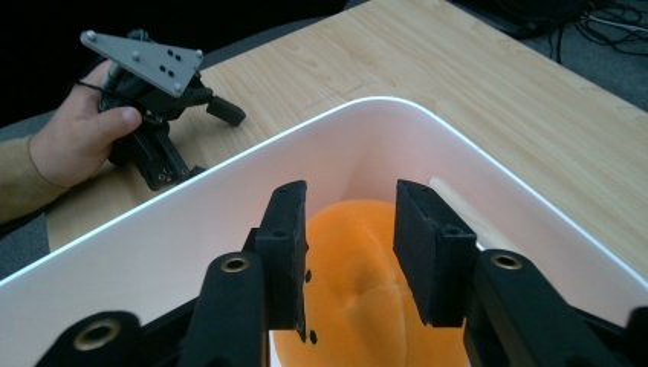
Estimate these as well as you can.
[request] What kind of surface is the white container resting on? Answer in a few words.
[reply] A light wood-grain table
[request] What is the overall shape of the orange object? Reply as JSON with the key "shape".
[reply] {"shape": "rounded"}
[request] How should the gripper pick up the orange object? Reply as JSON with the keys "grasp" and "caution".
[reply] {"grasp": "Lower the open fingers on either side of it, close them gently, then lift straight up", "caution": "It looks soft, so avoid squeezing hard, and keep the fingers clear of the container walls"}
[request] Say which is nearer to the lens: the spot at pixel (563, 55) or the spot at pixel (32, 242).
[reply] spot at pixel (32, 242)
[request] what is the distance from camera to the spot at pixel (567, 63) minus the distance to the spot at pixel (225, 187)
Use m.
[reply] 1.182
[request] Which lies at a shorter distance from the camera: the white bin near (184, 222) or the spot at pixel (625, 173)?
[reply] white bin near (184, 222)
